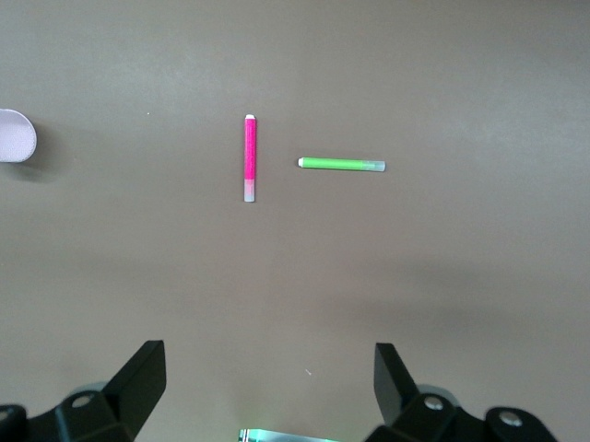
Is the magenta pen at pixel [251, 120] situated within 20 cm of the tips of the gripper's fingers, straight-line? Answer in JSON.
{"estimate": false}

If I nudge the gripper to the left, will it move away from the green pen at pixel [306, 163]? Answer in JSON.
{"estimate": true}

